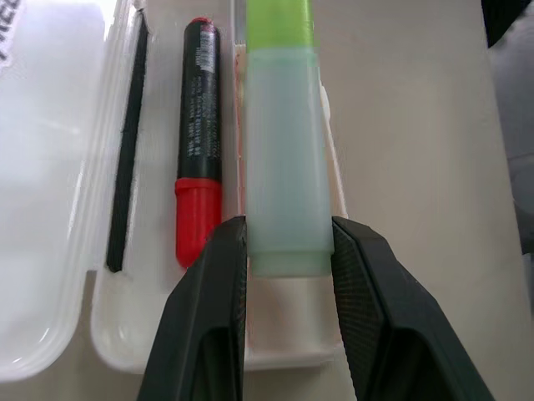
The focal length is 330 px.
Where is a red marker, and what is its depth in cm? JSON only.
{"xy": [198, 143], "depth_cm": 12.7}
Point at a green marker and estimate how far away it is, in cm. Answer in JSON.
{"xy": [283, 191], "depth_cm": 9.8}
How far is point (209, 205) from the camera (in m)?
0.118
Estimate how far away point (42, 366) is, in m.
0.091
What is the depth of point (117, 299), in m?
0.113
